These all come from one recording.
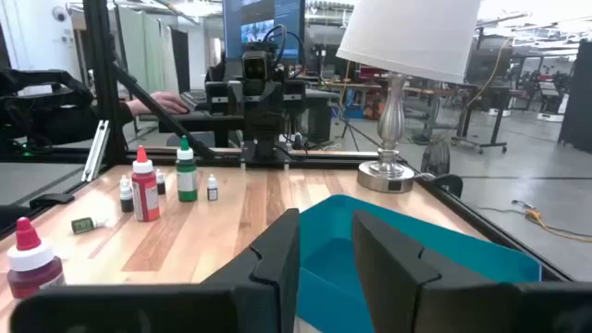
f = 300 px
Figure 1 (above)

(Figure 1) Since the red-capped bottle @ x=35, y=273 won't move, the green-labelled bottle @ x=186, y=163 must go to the left in the image to meet it.
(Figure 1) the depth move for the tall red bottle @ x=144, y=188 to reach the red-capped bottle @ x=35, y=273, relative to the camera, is closer
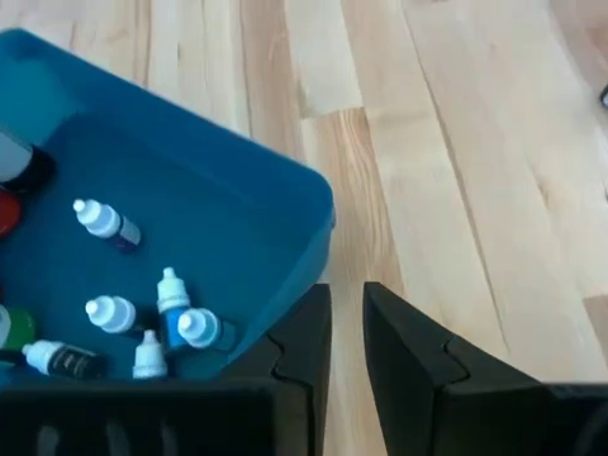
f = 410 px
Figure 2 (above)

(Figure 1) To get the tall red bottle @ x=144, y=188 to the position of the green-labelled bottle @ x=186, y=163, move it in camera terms 0.038 m to the right, 0.040 m up and 0.072 m forward.
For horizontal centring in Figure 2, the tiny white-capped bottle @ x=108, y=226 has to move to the right.
